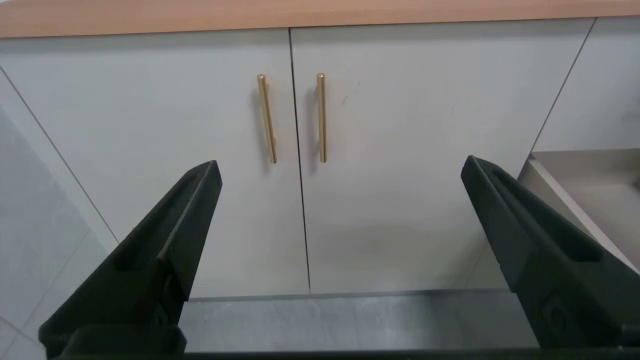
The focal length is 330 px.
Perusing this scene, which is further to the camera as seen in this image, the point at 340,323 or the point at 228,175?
the point at 340,323

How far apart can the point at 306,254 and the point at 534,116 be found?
0.498 metres

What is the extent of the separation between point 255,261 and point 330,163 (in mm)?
310

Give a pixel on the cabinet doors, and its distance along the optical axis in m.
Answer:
(300, 180), 0.576 m

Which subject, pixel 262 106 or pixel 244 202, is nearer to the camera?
pixel 262 106

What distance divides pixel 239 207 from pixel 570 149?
1.964 ft

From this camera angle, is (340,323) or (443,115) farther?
(340,323)

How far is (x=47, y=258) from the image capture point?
0.529 meters

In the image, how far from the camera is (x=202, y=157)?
0.528 metres

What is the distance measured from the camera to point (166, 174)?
54.8cm

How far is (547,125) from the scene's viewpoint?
52.9 cm

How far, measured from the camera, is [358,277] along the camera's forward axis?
0.790 meters

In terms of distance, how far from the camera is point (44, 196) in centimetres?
52.6

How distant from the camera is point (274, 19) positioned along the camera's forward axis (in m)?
0.390

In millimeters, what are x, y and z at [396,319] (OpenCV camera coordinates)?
(207, 363, 865)

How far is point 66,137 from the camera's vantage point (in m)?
0.490

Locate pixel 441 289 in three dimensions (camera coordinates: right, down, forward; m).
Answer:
(0.319, 0.276, 0.843)

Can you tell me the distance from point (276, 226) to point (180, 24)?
0.390 m
